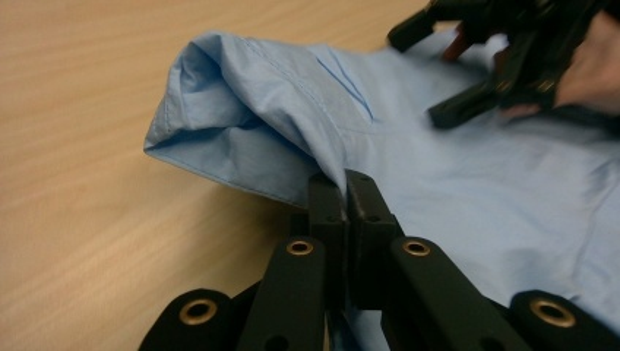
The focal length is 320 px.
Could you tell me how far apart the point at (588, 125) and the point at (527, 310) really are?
Roughly 27.7 cm in a straight line.

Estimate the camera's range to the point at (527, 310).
It's 5.5 cm away.

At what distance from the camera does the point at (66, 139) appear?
Somewhere near 16.6 cm.

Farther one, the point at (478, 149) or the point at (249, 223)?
That's the point at (478, 149).

